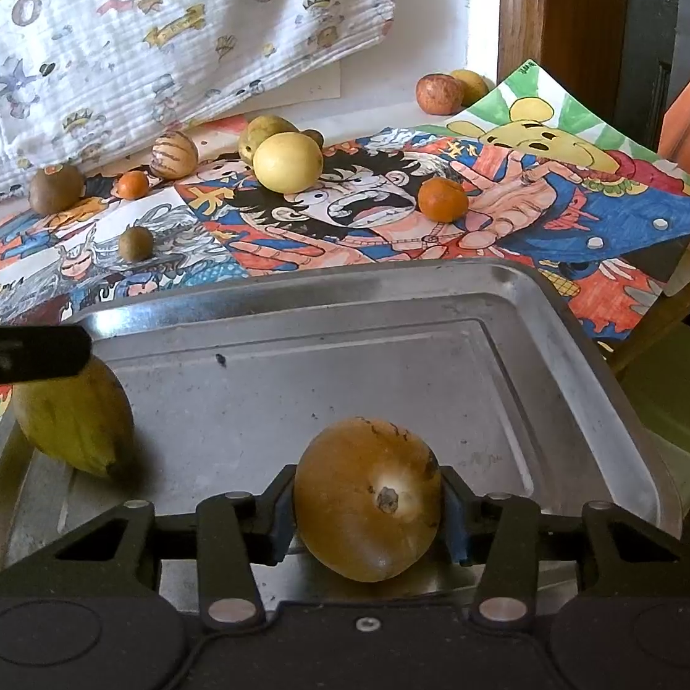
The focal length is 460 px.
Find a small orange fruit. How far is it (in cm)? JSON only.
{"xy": [443, 201], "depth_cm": 31.9}
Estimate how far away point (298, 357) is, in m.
0.235
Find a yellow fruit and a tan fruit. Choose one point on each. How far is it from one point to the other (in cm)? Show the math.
Yellow fruit: pixel (79, 420), depth ≈ 16.1 cm
Tan fruit: pixel (368, 482), depth ≈ 11.6 cm
Offset in the image plane ≈ 11.7 cm
Depth offset = 16.1 - 11.6 = 4.5 cm
Straight-line distance = √(offset in the image plane² + depth offset²) = √(11.7² + 4.5²) = 12.5 cm
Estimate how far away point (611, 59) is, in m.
0.551
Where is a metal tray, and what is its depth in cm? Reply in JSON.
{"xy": [471, 354], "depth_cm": 22.8}
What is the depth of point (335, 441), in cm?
12.5
